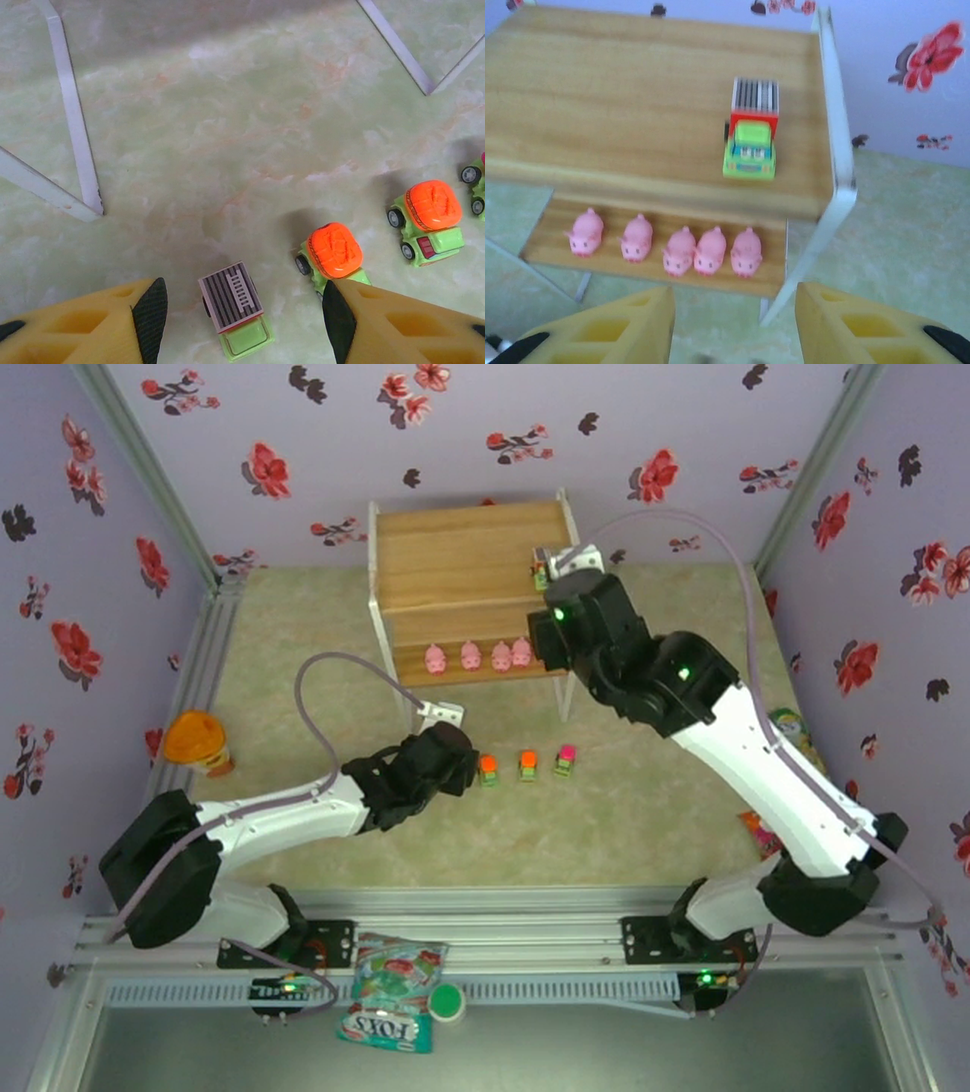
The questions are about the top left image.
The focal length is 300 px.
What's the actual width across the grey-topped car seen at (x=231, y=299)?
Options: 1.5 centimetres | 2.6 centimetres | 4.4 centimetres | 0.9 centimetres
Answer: 2.6 centimetres
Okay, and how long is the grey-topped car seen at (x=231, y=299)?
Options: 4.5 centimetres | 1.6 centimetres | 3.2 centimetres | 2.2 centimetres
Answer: 4.5 centimetres
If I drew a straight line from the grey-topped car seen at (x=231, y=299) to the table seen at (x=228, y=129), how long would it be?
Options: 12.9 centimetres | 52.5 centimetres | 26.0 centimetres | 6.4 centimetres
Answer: 12.9 centimetres
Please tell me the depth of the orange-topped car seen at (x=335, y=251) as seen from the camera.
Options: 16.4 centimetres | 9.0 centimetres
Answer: 16.4 centimetres
